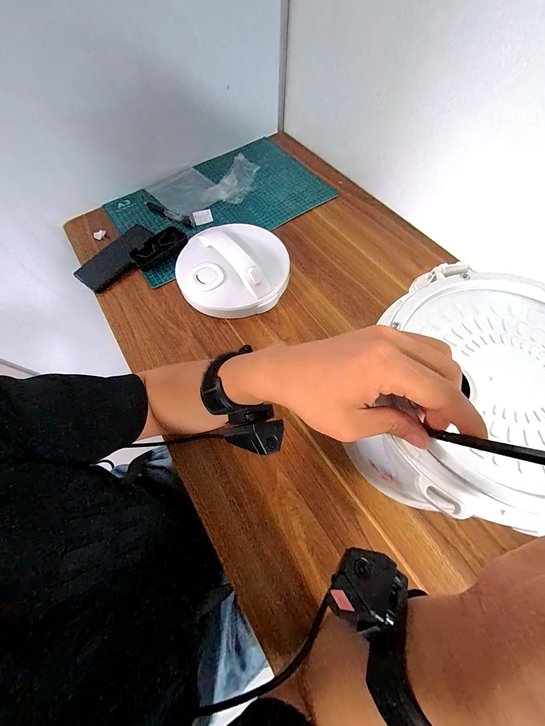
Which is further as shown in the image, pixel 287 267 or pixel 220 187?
pixel 220 187

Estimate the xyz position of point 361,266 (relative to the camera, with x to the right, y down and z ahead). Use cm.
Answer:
(16.8, -18.1, 49.3)

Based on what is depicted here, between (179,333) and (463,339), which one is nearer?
(463,339)

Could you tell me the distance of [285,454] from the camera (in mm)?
357

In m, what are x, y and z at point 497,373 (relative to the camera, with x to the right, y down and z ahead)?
(0.172, 0.008, 0.201)

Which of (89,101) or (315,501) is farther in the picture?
(89,101)

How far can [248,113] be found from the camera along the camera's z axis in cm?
59.2

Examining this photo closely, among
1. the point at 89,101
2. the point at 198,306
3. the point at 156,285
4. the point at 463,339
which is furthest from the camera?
the point at 89,101

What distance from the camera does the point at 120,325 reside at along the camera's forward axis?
45.1 cm

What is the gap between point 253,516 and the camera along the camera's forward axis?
1.073 ft

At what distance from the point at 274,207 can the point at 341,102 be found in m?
0.44

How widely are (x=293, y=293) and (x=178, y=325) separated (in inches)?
8.24

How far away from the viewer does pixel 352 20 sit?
0.58 metres

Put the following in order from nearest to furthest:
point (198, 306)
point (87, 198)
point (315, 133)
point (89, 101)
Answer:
point (198, 306) < point (89, 101) < point (315, 133) < point (87, 198)

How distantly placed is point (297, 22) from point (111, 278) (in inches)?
26.13

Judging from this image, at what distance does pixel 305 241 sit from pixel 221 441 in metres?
0.40

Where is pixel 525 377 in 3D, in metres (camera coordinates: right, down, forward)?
(0.191, 0.011, 0.199)

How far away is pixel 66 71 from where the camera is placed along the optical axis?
0.46m

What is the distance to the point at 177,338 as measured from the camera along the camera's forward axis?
0.44 metres

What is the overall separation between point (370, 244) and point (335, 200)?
0.14 meters

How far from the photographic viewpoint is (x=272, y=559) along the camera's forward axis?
30.8cm

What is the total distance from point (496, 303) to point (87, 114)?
87.8 cm

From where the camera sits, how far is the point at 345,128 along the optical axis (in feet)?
2.48
